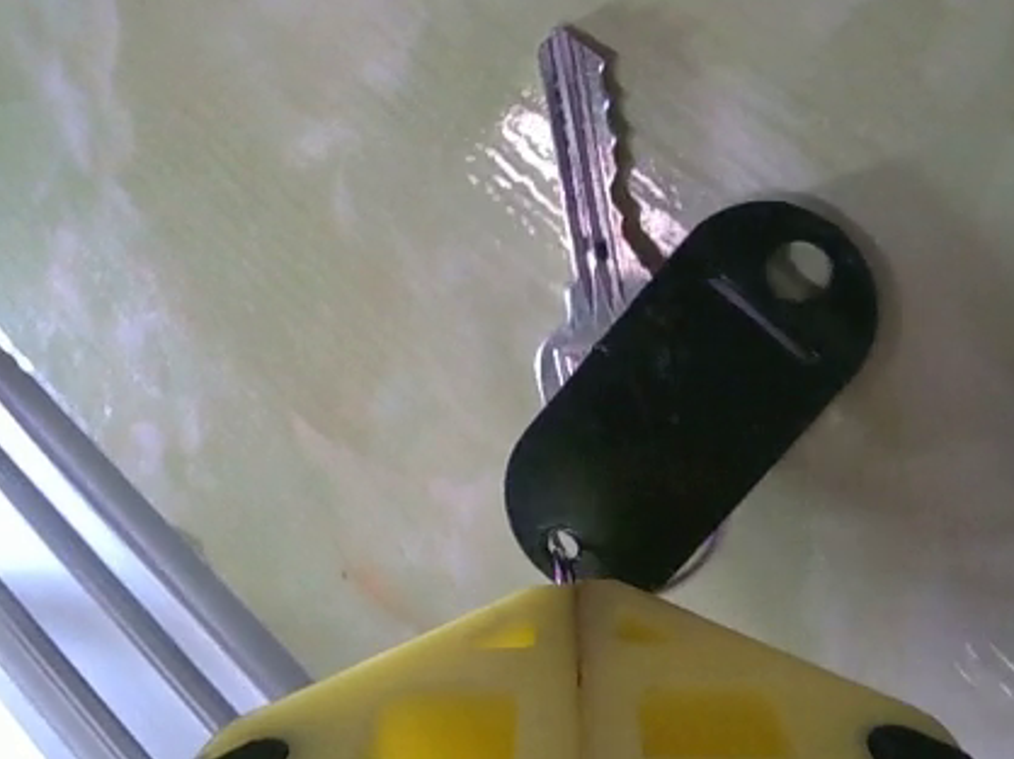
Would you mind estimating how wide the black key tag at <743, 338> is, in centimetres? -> 2.2 cm.
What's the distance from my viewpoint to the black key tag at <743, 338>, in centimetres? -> 9.7 cm.
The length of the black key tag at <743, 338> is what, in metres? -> 0.051 m.
